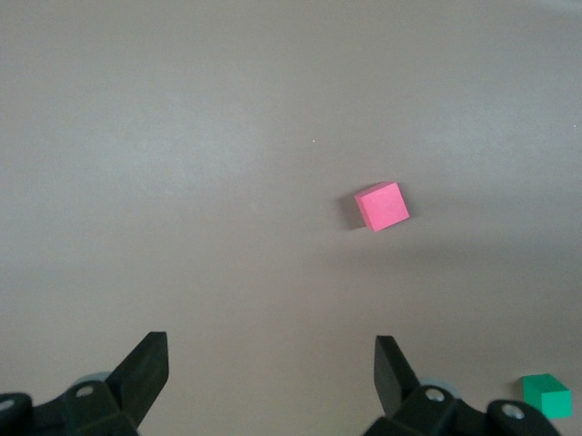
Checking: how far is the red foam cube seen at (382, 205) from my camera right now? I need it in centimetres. 54.3 centimetres
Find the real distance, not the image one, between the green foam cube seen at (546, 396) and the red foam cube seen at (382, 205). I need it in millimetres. 440 millimetres
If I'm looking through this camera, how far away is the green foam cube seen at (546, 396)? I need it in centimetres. 59.7 centimetres
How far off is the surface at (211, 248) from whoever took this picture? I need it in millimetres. 616 millimetres
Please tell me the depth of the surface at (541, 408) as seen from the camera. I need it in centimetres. 60.1 centimetres
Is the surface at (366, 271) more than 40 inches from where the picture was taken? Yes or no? no
